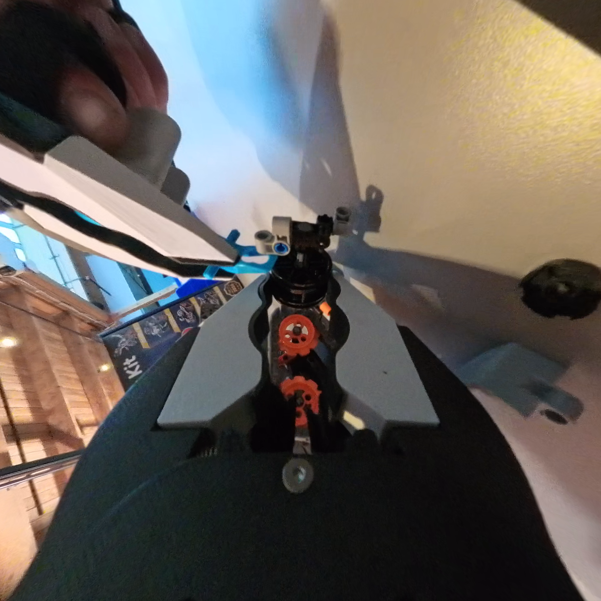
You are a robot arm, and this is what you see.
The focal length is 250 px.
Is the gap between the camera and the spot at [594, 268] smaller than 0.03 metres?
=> No
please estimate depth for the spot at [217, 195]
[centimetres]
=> 31.2 centimetres
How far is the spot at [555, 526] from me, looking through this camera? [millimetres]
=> 111 millimetres
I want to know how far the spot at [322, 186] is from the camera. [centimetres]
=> 13.3 centimetres
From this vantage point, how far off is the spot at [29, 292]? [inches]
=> 173.0 inches
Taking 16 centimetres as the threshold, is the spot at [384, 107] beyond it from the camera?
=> No
